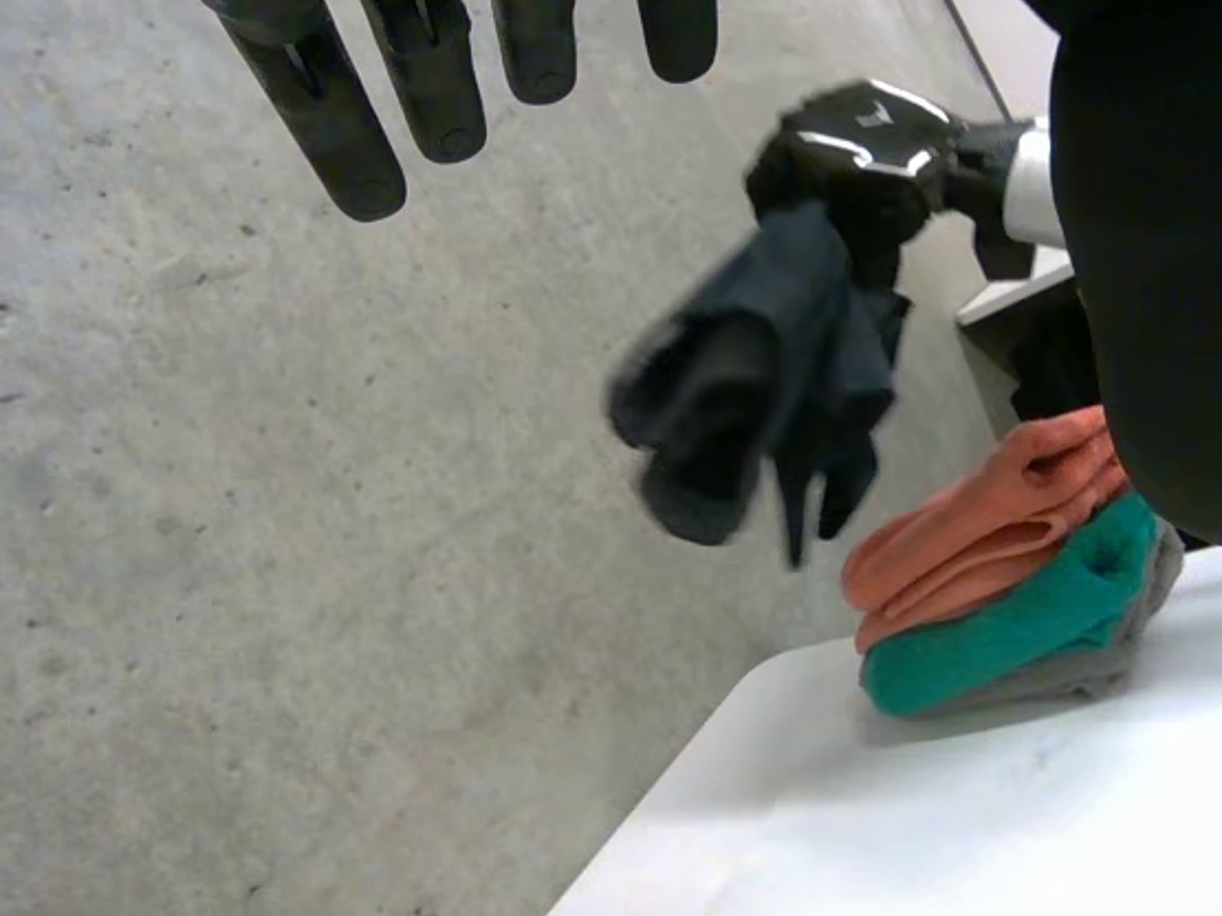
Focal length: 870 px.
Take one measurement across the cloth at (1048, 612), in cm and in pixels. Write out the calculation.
Actual size ≈ 21.2 cm
Endpoints: (883, 712), (1149, 552)
Size in pixels = √((1149 − 883)² + (712 − 552)²) = 310 px
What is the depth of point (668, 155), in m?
1.180
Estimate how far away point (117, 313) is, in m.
0.605
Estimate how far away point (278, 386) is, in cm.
67.1
